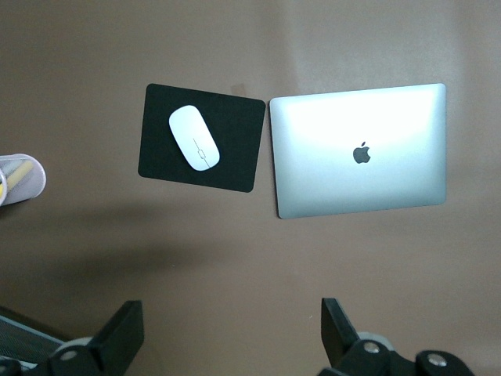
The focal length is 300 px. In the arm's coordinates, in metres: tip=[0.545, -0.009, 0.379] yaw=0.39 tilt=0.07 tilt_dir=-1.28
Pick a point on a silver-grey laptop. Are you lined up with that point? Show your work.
Silver-grey laptop: at (364, 150)
Where the gripper would land: (248, 191)
Offset right in the image ≈ 0.203 m
Offset up in the image ≈ 0.069 m
Image right, in the arm's axes = (cos(yaw), sin(yaw)) = (cos(0.39), sin(0.39)) = (0.925, 0.380)
Image up, in the arm's axes = (-sin(yaw), cos(yaw)) = (-0.380, 0.925)
Move = offset right · image right + offset up · image up = 0.203 · (0.925, 0.380) + 0.069 · (-0.380, 0.925) = (0.162, 0.141) m
New position = tip + move = (0.545, -0.009) + (0.162, 0.141) = (0.707, 0.132) m
Distance to move = √(0.162² + 0.141²) = 0.215 m
Lined up (within 0.02 m)? 0.215 ≥ 0.02, so no
